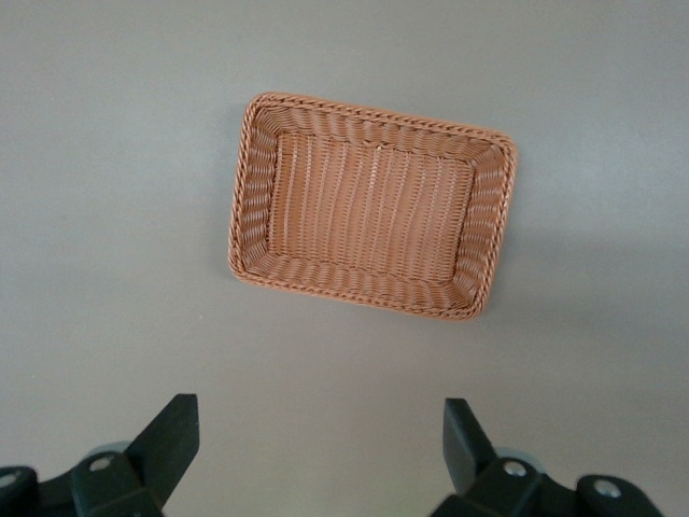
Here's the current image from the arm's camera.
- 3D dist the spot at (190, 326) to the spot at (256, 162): 273 millimetres
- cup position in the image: cup not visible
